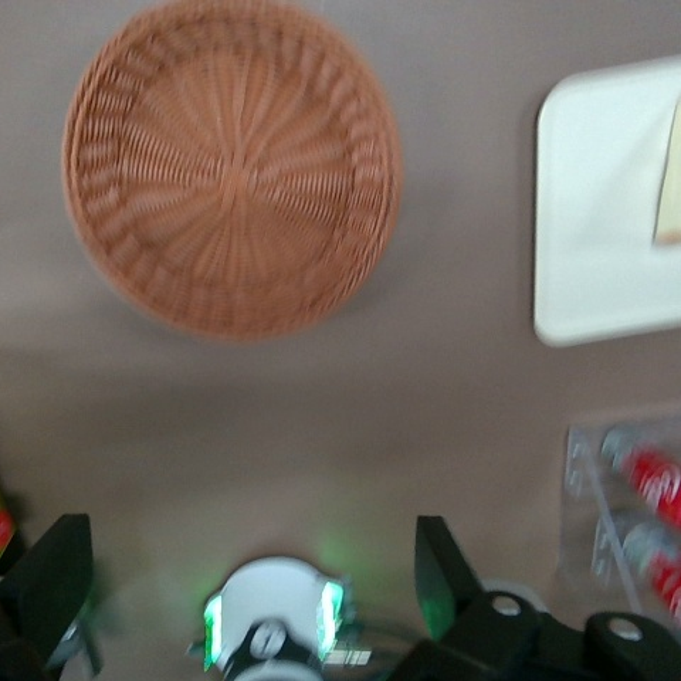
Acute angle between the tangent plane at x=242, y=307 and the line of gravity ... 43 degrees
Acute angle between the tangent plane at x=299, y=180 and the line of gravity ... 89 degrees
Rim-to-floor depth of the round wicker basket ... 44 mm
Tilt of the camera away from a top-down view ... 25 degrees
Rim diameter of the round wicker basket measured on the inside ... 276 mm
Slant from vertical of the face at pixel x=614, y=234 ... 89 degrees
